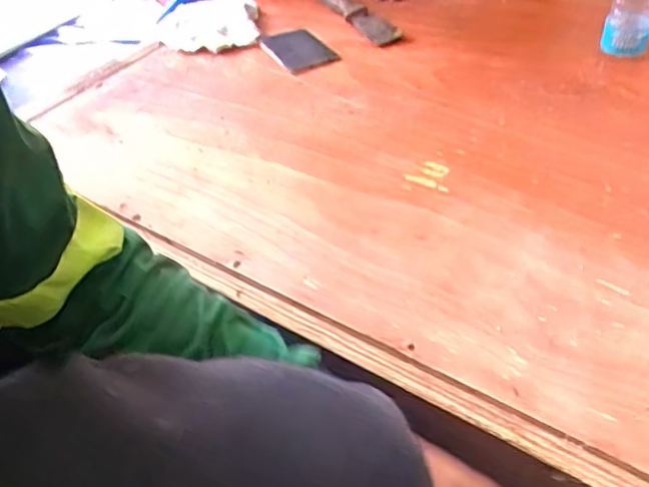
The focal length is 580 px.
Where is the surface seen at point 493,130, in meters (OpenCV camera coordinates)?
(0.185, -0.123, 0.634)

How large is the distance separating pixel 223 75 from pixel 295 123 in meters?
0.17

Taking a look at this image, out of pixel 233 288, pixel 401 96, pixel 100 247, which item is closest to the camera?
pixel 100 247

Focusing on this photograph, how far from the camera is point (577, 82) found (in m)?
0.68

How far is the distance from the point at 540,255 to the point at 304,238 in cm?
20.8

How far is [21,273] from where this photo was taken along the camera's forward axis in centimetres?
35.1

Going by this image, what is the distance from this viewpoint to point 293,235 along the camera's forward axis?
1.778 feet

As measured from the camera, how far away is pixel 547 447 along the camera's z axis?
380 mm

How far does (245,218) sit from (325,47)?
0.35m

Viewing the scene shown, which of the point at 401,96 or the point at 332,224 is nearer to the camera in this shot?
the point at 332,224

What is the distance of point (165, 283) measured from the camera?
0.42 metres

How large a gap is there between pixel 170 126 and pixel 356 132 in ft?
0.71

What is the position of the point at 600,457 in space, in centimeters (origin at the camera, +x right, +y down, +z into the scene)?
(17.8, 13.8, 37.4)

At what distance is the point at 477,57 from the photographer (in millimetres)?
747

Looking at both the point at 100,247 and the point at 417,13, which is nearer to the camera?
the point at 100,247

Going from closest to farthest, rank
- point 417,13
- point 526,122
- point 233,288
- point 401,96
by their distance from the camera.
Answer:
point 233,288 → point 526,122 → point 401,96 → point 417,13

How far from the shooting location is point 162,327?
400 millimetres

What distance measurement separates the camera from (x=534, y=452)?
1.246 feet

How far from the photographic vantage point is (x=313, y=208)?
567 millimetres

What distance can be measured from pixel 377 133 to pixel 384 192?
0.10 meters

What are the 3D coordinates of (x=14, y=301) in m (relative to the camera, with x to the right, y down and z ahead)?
(-0.196, 0.036, 0.366)

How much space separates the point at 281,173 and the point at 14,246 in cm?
31.8

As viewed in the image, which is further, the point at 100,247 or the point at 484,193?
the point at 484,193
